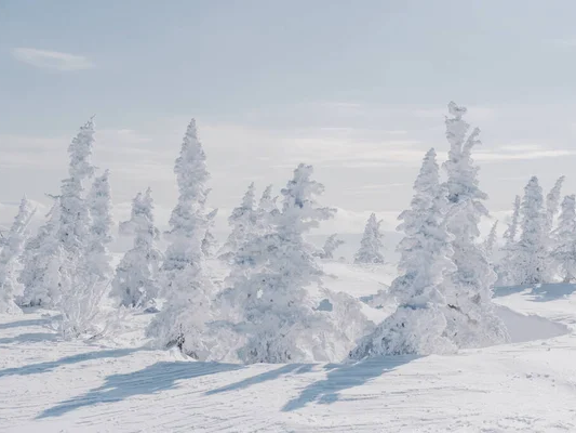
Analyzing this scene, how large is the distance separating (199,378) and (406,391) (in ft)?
19.9

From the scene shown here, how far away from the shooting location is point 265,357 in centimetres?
1899

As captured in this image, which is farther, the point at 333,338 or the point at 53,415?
the point at 333,338

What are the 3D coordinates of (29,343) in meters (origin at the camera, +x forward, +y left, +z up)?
(20.70, 9.84, -4.84)

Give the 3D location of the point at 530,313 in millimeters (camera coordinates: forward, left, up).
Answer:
(33807, -15366, -6141)

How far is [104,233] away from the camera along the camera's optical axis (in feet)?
128

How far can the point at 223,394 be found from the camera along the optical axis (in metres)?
13.9

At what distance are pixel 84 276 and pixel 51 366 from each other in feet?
66.3

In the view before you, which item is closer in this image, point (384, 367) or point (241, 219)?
point (384, 367)

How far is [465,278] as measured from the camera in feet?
77.6

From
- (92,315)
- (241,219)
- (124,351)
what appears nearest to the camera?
(124,351)

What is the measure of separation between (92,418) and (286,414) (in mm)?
4536

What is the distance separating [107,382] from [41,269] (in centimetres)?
2585

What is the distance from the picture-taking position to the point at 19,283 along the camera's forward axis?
41095 millimetres

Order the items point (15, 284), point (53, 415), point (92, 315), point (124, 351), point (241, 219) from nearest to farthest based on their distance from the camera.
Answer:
point (53, 415) < point (124, 351) < point (92, 315) < point (15, 284) < point (241, 219)

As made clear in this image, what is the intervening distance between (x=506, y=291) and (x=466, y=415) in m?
38.9

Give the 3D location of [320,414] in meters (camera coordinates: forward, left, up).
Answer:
(12.24, -0.74, -4.50)

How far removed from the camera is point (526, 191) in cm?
5208

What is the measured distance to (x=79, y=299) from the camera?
23131 mm

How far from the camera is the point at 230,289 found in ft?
66.9

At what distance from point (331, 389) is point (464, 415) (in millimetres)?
3566

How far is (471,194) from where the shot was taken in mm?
24964

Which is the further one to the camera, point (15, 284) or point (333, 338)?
point (15, 284)
